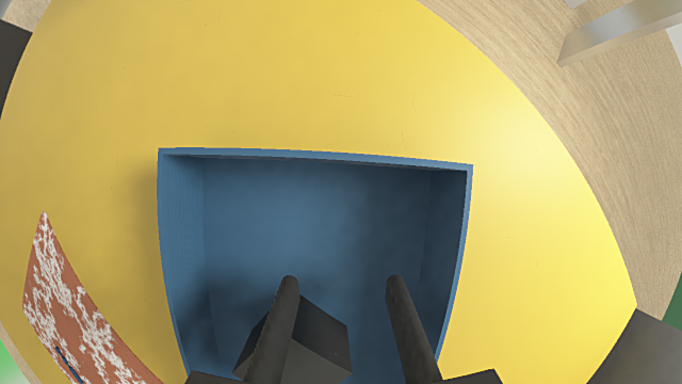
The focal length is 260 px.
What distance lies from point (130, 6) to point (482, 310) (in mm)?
384

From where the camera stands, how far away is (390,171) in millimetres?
145

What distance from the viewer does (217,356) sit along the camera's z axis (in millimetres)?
149

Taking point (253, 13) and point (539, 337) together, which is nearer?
point (253, 13)

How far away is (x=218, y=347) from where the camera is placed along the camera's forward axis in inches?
5.92

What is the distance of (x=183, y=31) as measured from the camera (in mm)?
134

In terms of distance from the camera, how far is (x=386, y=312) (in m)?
0.152

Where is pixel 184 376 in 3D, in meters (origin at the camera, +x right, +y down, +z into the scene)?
(-0.137, 0.161, 0.155)

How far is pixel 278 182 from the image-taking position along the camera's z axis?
0.143 m

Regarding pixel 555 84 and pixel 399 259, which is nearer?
pixel 399 259

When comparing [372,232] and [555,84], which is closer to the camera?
[372,232]

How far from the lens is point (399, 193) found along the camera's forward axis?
0.480 feet

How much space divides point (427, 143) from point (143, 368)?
1.028 feet

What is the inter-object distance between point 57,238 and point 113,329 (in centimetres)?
10.9

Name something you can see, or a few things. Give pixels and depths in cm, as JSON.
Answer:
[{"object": "block", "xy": [308, 348], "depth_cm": 10.5}, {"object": "tray", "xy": [311, 239], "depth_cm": 14.6}]

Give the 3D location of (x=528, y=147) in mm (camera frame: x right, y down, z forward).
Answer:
(136, -32, 151)

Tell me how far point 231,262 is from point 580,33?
1428mm

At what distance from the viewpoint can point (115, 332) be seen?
150 millimetres
